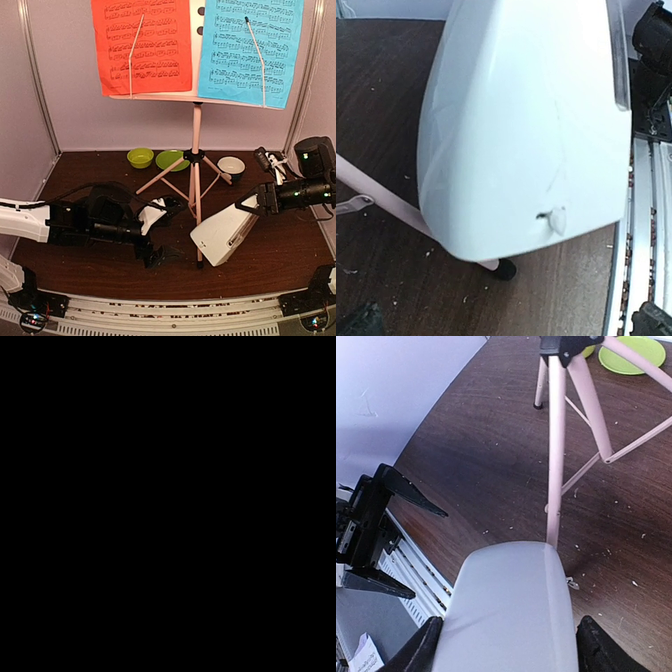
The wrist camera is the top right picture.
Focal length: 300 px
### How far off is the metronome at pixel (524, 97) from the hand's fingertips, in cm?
8.3 cm

